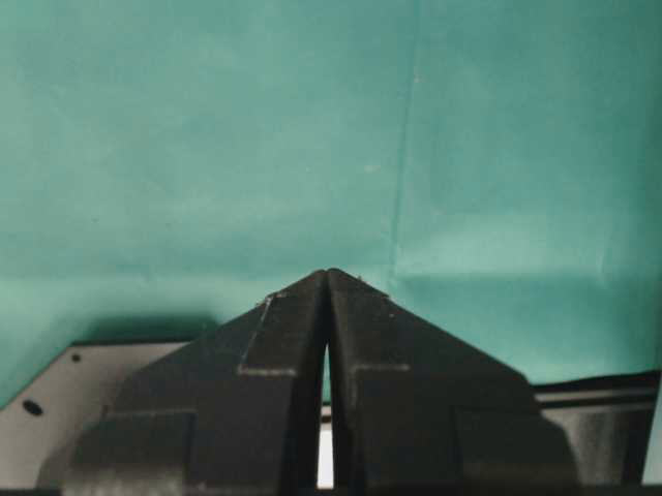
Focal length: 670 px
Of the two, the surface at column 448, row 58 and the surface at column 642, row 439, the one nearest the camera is the surface at column 448, row 58.
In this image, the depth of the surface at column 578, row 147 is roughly 14.9 inches.
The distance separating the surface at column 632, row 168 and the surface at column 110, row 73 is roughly 11.5 inches.
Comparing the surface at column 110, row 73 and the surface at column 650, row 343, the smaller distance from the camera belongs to the surface at column 110, row 73.
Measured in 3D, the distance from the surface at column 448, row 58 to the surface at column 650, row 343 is 8.7 inches.
